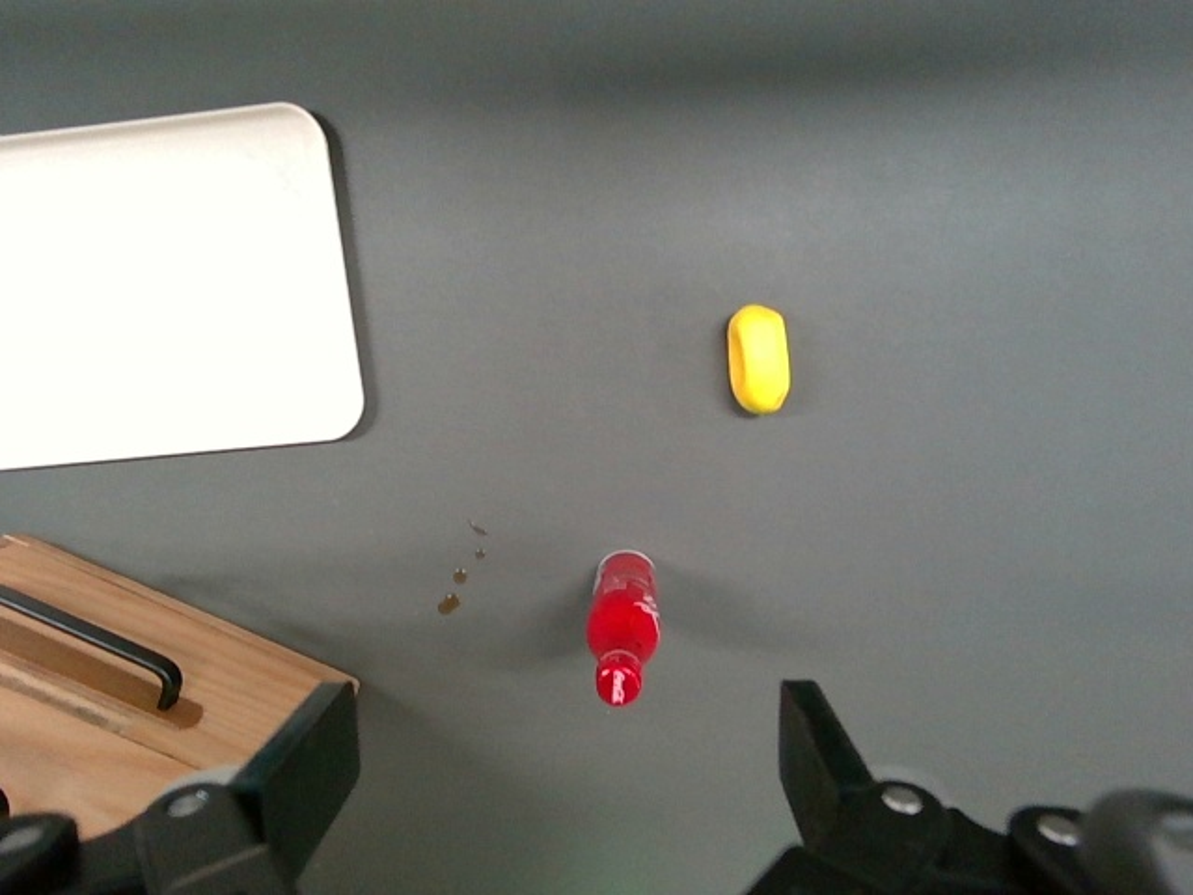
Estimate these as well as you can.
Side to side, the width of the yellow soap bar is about 0.04 m.
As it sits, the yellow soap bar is 0.05 m tall.
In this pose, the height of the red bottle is 0.19 m.
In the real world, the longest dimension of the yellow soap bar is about 0.08 m.
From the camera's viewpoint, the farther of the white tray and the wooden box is the white tray.
